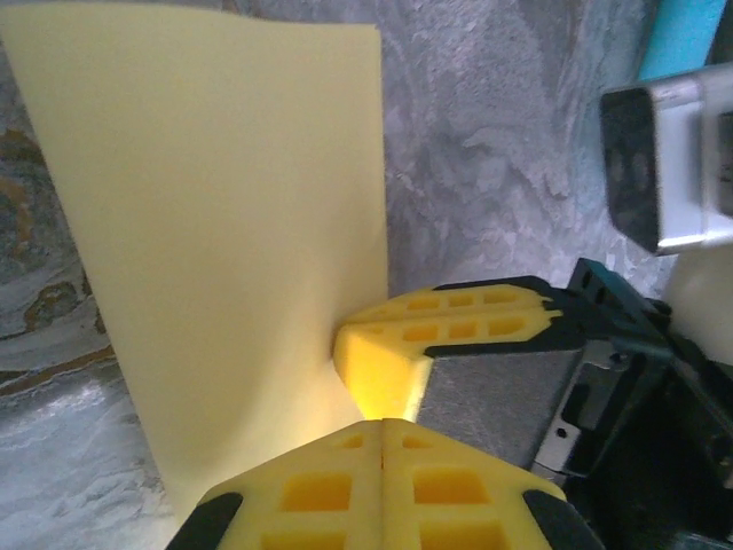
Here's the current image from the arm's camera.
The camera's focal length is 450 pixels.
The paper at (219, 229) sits 4.0in from the camera.
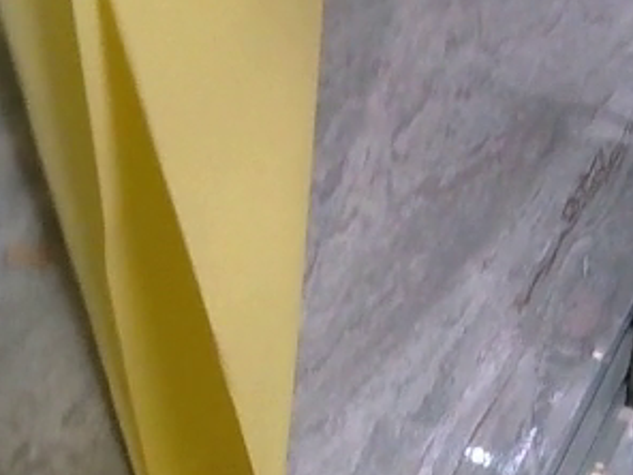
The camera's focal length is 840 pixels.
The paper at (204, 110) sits 2.8in from the camera.
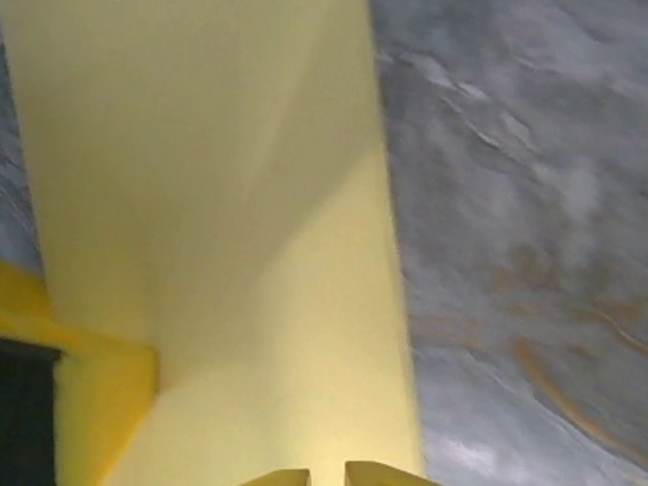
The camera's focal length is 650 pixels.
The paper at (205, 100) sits 5.6in from the camera.
